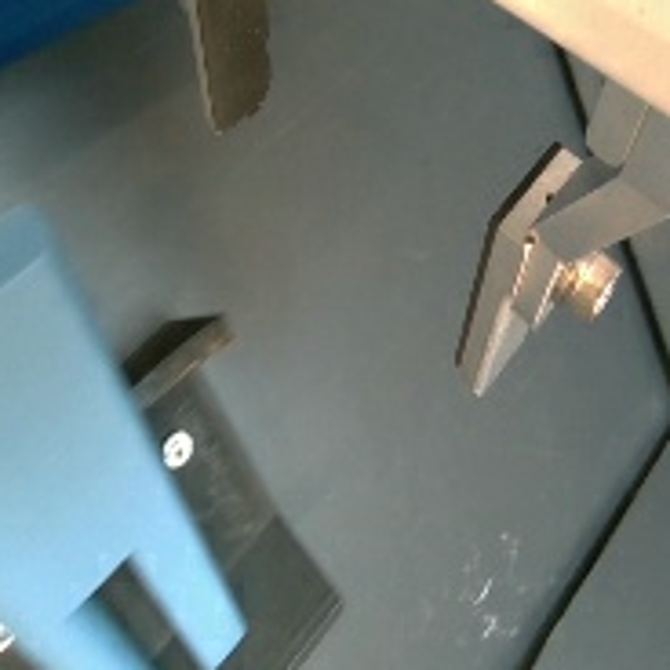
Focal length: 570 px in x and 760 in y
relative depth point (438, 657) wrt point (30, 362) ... 6.9 in
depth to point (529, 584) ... 12.7 in
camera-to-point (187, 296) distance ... 9.2 in
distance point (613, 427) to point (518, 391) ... 3.2 in
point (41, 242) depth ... 4.4 in
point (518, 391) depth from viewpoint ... 12.6 in
